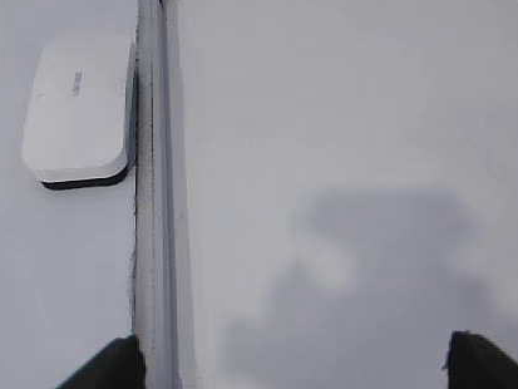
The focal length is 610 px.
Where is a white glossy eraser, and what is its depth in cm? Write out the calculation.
Position in the image: (79, 117)
Edge pixels: (28, 109), (132, 113)
Size in pixels = √((132 − 28)² + (113 − 109)²) = 104 px
True size ≈ 6.4 cm
Distance from the camera = focal length × true size ÷ size in pixels = 610 × 6.4 ÷ 104 = 37.5 cm
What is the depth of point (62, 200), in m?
0.390
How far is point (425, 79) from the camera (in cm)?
46.5
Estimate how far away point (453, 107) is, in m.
0.447
